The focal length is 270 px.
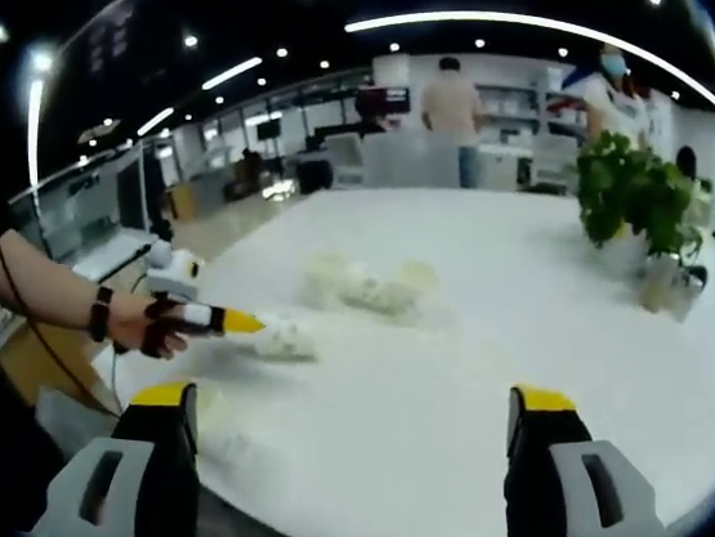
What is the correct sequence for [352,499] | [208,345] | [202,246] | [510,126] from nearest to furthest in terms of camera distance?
[352,499] → [208,345] → [202,246] → [510,126]

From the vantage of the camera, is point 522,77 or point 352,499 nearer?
point 352,499

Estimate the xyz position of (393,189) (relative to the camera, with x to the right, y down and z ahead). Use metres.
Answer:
(0.163, -0.353, 1.190)

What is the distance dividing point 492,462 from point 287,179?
17.823 ft

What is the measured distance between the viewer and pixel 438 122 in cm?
212.1

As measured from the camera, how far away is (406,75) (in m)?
4.035

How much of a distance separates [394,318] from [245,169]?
17.947 ft

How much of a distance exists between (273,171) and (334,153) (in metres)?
3.203

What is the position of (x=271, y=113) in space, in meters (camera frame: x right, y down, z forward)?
(-1.782, -3.243, 4.874)

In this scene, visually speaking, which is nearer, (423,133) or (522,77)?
(423,133)

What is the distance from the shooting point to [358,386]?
1.056ft

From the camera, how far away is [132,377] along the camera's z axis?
13.22 inches

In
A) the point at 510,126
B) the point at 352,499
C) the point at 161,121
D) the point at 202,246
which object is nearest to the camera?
the point at 352,499

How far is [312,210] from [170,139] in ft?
18.480

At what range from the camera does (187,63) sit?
2.784 m

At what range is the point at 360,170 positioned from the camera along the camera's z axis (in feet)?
7.383

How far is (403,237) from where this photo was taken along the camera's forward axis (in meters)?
0.709

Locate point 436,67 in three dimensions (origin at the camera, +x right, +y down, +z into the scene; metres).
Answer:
(1.434, -3.585, 3.782)

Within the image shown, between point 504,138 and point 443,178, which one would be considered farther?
point 504,138

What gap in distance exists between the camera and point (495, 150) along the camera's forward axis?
2.414 meters

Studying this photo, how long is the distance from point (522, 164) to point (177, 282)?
2.962 metres

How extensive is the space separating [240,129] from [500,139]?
513.7 cm

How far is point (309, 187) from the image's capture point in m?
4.447
